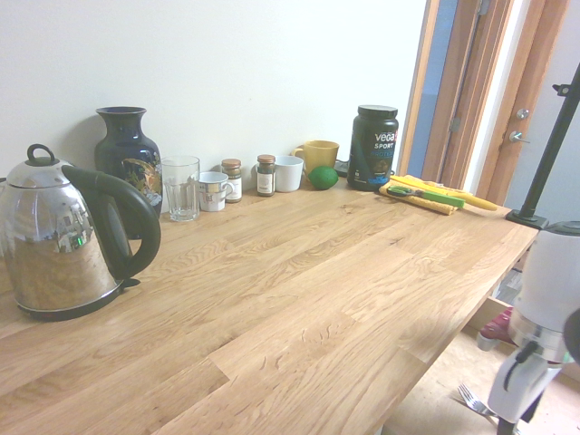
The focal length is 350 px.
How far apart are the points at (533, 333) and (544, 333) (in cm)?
1.2
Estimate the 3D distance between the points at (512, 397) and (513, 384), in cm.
1.6
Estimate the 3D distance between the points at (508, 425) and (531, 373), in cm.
12.3
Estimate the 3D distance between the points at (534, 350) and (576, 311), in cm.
7.4
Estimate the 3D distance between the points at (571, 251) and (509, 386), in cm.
18.2
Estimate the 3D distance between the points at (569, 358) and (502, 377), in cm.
8.7
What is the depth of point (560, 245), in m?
0.421
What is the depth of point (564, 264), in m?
0.418
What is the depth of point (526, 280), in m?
0.460
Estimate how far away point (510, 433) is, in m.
0.514
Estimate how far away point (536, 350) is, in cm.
46.0
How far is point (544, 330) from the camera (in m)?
0.451
